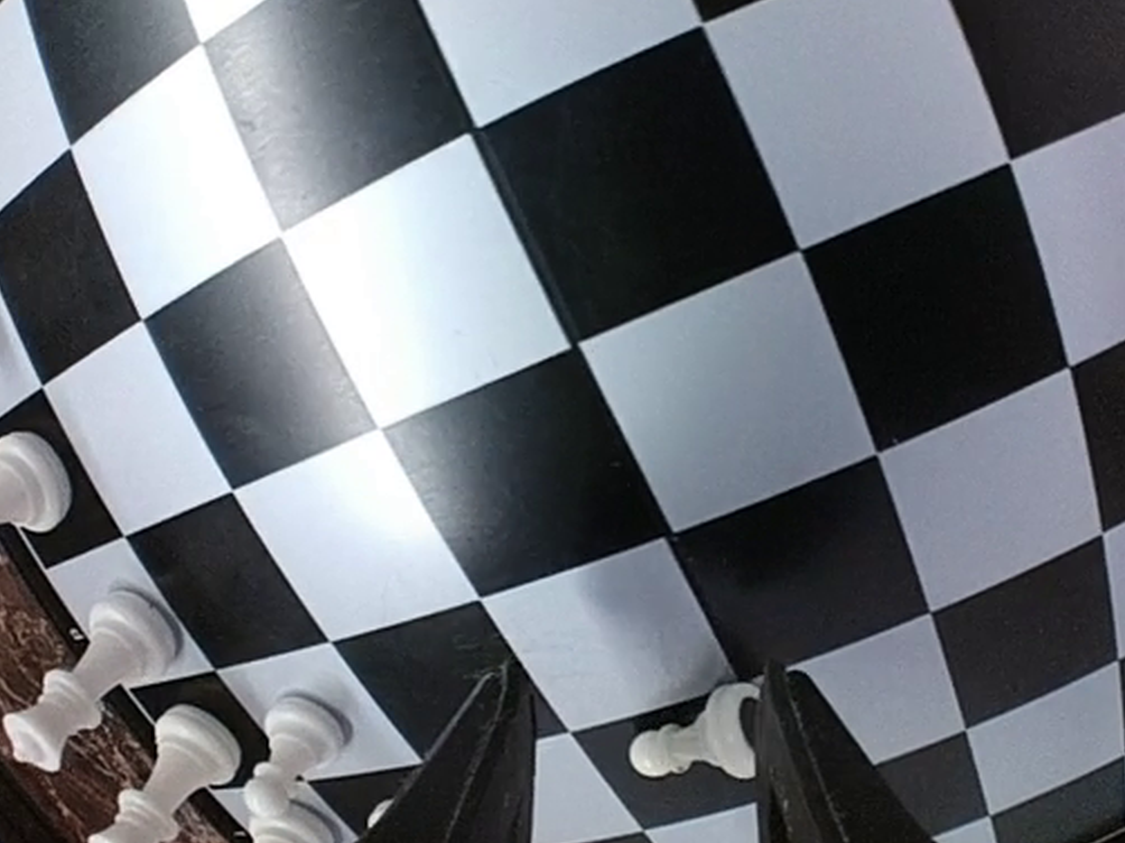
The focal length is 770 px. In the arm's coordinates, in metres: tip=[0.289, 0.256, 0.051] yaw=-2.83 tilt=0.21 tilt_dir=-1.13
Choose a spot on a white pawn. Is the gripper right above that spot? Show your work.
White pawn: pixel (695, 740)
Where the gripper would land: (649, 621)
Gap right in the picture: about 0.008 m
Gap up in the picture: about -0.025 m
Picture right, in the arm's axes = (cos(yaw), sin(yaw)) = (cos(-2.83), sin(-2.83)) = (-0.952, -0.307)
Picture up, in the arm's axes = (-sin(yaw), cos(yaw)) = (0.307, -0.952)
Move = gap right * picture right + gap up * picture up = 0.008 * (-0.952, -0.307) + (-0.025) * (0.307, -0.952) = (-0.015, 0.021) m
Goal = tip + move = (0.289, 0.256) + (-0.015, 0.021) = (0.274, 0.277) m
Length of the move = sqrt((-0.015)^2 + 0.021^2) = 0.026 m
Lined up (within 0.02 m)? 0.026 >= 0.02, so no
